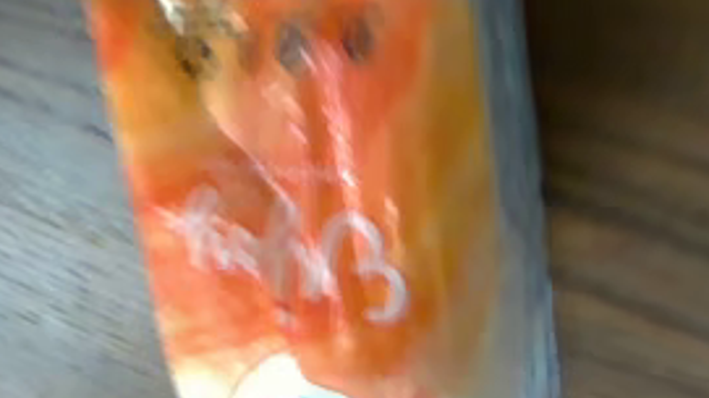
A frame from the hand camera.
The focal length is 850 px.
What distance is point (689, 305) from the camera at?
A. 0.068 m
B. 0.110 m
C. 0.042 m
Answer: B.
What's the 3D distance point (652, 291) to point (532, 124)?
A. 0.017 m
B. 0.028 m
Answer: B.
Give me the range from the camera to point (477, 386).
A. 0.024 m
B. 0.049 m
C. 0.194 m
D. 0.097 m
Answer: D.
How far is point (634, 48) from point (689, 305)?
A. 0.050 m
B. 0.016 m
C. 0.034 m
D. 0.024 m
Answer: C.
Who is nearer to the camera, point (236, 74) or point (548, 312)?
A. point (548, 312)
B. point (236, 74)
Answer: B.
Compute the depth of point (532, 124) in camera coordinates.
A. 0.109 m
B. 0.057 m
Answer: A.
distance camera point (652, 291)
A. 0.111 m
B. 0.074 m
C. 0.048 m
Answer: A.
